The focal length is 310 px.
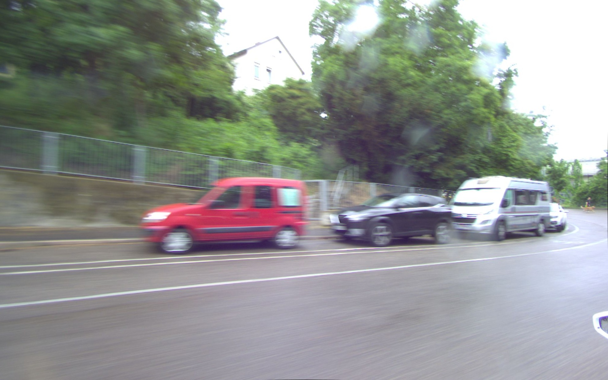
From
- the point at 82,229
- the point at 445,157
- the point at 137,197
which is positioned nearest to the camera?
the point at 82,229

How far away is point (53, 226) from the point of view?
854cm

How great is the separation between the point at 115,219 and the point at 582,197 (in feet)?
151

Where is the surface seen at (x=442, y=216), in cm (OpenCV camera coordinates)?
(465, 77, 1062)

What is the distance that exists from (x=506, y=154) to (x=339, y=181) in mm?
10677

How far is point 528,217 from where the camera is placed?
45.2 feet

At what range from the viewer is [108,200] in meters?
9.46

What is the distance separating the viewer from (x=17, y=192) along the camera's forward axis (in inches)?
339

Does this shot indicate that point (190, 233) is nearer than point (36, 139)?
Yes

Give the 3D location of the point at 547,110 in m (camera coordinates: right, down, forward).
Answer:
(17.09, -5.56, 22.15)

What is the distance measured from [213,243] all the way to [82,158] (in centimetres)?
603

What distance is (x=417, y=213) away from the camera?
9.76 meters

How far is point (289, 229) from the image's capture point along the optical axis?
322 inches

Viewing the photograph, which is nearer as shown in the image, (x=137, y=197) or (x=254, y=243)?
(x=254, y=243)

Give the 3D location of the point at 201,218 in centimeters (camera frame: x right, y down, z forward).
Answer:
(-237, 57, 705)

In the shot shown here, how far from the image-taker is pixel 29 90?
13.9 metres

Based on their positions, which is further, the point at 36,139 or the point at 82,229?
the point at 36,139

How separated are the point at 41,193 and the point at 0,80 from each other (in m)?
2.95

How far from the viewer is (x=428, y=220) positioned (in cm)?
1007

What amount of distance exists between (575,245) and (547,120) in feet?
54.6

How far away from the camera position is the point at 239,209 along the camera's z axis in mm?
7427

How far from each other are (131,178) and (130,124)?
1.82 meters

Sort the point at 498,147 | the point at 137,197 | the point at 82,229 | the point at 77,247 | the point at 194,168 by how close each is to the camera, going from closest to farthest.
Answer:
the point at 77,247, the point at 82,229, the point at 137,197, the point at 194,168, the point at 498,147
